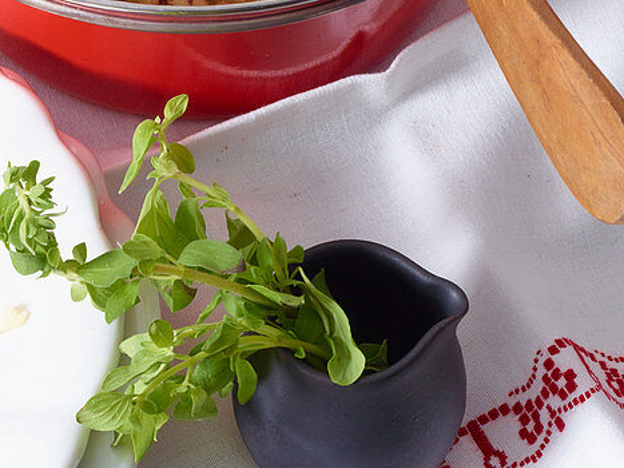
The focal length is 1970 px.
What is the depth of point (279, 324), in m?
0.56
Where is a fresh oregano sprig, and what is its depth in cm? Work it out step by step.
Position in the image: (178, 277)
Edges: (4, 189), (348, 384)
Apparent size = √((348 − 4)² + (384 − 189)²) = 395 px
True size ≈ 10.8 cm
Distance from the camera = focal length × true size ÷ apparent size = 1970 × 10.8 ÷ 395 = 53.9 cm
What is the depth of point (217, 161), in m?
0.65
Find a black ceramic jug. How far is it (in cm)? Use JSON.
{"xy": [377, 404], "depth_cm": 54.3}
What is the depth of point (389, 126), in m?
0.65
